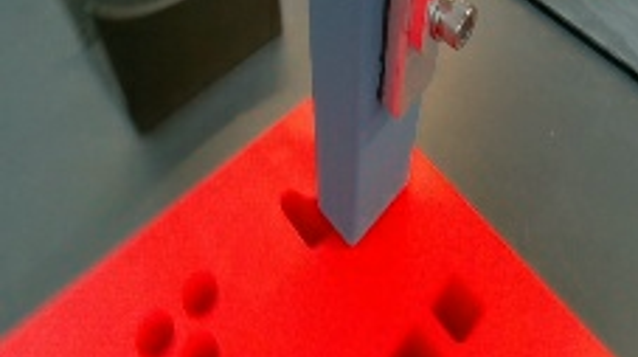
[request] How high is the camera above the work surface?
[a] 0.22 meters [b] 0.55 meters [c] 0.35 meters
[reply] a
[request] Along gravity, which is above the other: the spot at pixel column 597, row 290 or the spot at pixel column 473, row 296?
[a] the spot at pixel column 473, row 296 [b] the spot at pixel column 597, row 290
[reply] a
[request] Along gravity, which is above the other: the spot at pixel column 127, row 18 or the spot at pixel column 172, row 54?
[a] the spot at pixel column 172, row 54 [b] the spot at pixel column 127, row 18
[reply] b
